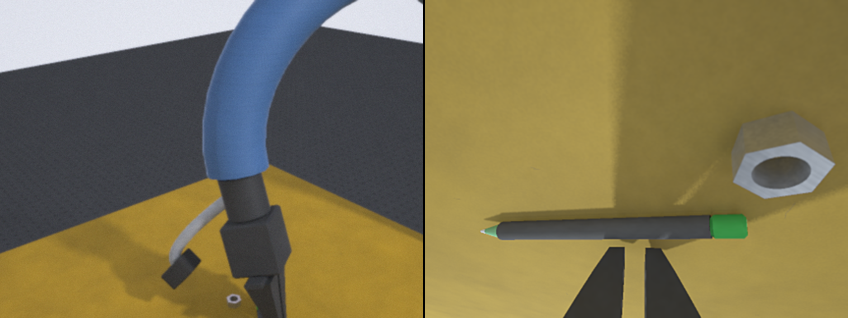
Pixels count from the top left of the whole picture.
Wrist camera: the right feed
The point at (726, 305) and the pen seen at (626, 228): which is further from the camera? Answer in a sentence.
Of the point at (726, 305) and the pen seen at (626, 228), the camera is farther from the point at (726, 305).

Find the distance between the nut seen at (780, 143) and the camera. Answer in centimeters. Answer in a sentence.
The nut seen at (780, 143) is at a depth of 5.3 centimeters.

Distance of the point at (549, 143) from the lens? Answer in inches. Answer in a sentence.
The camera is separated from the point at (549, 143) by 3.0 inches.

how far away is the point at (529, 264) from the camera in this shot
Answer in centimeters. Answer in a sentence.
Looking through the camera, the point at (529, 264) is about 15.9 centimeters away.

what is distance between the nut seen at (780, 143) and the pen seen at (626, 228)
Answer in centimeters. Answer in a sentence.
The estimated distance from the pen seen at (626, 228) to the nut seen at (780, 143) is 5.7 centimeters.

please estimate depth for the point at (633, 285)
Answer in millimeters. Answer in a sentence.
In camera coordinates, the point at (633, 285) has a depth of 160 millimeters.

